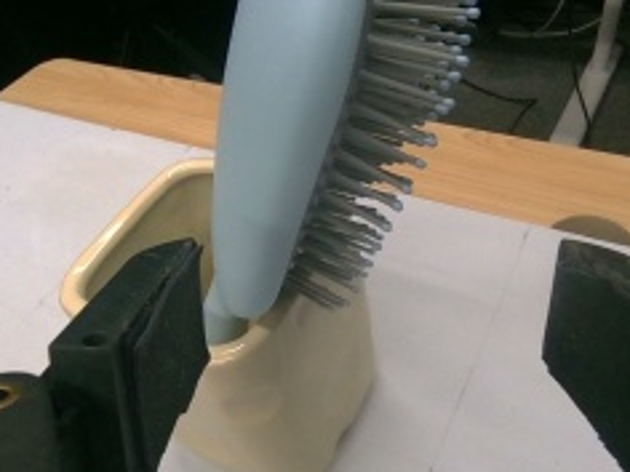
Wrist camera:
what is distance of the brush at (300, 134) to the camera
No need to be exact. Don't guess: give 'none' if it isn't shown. 4 inches
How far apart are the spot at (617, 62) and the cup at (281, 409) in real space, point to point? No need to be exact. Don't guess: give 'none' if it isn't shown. 67 inches
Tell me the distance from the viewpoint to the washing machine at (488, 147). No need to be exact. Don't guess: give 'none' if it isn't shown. none
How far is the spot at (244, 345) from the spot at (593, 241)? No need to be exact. 9 inches
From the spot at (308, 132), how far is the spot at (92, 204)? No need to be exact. 13 inches
